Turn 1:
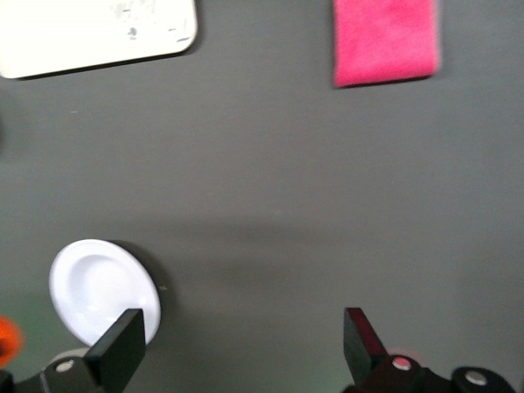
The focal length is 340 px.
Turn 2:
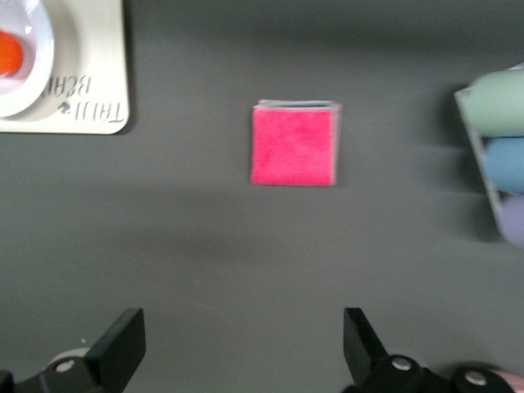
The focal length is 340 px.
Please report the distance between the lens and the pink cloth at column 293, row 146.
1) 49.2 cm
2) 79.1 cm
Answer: 1)
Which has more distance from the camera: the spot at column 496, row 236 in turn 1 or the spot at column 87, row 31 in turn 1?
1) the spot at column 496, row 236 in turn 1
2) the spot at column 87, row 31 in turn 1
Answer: 2)
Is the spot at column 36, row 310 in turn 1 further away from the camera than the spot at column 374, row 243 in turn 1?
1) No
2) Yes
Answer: 2)
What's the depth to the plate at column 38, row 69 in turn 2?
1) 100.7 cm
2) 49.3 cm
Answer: 2)
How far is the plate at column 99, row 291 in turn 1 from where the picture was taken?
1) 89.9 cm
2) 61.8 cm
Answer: 2)
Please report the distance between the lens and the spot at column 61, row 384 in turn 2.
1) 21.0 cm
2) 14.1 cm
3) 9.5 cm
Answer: 3)
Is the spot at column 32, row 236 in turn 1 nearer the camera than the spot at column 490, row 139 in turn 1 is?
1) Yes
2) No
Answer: 2)
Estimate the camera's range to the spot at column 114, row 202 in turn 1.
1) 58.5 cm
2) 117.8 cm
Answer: 1)
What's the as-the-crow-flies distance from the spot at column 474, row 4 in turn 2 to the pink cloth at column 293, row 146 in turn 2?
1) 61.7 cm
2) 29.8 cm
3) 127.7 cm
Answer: 2)
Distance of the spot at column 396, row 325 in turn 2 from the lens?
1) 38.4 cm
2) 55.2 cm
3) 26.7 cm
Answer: 2)
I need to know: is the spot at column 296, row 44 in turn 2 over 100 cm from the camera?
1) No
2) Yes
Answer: 1)
